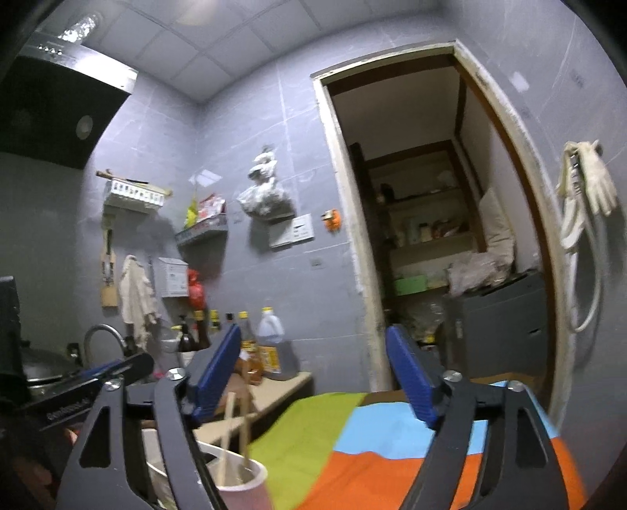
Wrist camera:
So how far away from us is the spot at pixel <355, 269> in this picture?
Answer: 763 mm
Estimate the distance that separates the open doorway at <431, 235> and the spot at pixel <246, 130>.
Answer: 1596 mm
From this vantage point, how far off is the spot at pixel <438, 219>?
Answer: 1807 mm
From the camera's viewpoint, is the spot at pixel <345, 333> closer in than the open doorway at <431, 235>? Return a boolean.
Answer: true
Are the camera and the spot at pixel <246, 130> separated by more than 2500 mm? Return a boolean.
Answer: false
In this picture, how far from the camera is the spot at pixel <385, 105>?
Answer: 1459 mm
